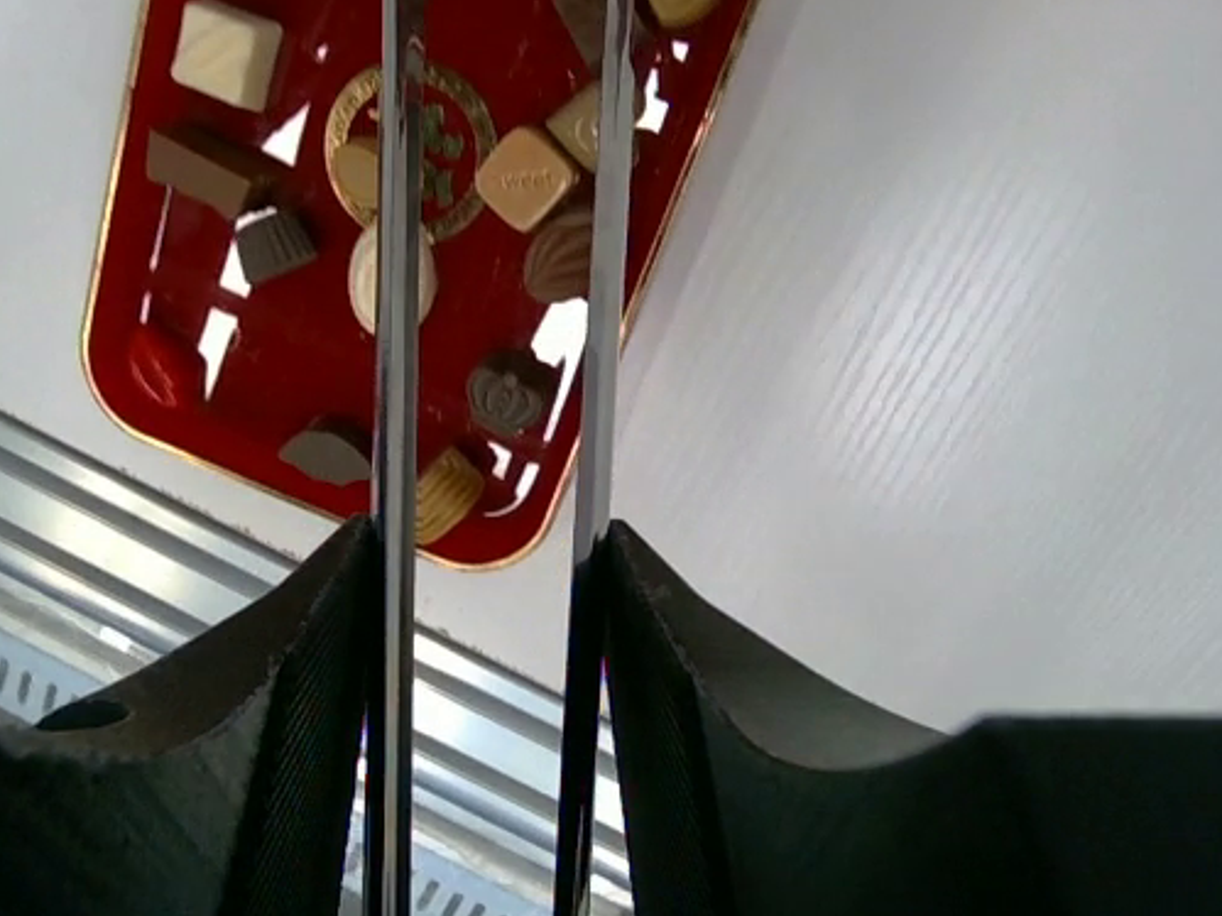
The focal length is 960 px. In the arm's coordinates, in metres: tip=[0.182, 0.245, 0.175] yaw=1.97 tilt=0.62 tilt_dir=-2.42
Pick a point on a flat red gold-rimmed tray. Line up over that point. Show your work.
Flat red gold-rimmed tray: at (699, 79)
Going straight down, the gripper lands at: (610, 332)
Offset right in the image ≈ 0.023 m
Offset up in the image ≈ 0.074 m
Image right, in the arm's axes = (cos(yaw), sin(yaw)) = (cos(1.97), sin(1.97)) = (-0.389, 0.921)
Image up, in the arm's axes = (-sin(yaw), cos(yaw)) = (-0.921, -0.389)
Move = offset right × image right + offset up × image up = 0.023 × (-0.389, 0.921) + 0.074 × (-0.921, -0.389) = (-0.077, -0.008) m
Target = tip + move = (0.182, 0.245) + (-0.077, -0.008) = (0.105, 0.237) m
Length of the move = √((-0.077)² + (-0.008)²) = 0.077 m
Already lined up (within 0.02 m)? 0.077 ≥ 0.02, so no
